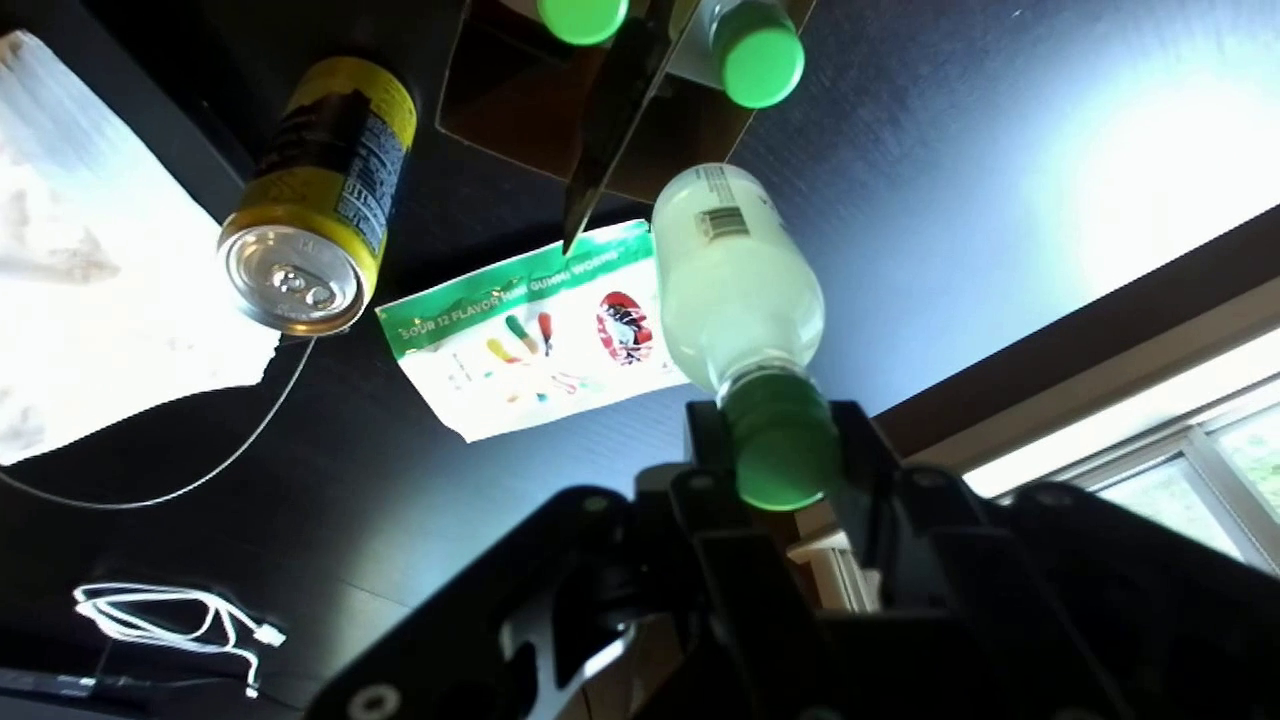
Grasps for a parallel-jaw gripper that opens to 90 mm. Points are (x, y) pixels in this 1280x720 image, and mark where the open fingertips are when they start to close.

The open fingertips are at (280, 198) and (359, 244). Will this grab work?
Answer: No

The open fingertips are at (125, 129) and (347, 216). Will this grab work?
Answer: No

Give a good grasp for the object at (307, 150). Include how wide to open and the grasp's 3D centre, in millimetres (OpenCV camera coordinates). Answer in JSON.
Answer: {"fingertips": [[206, 190], [404, 268]], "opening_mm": 79, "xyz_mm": [-139, -55, 304]}

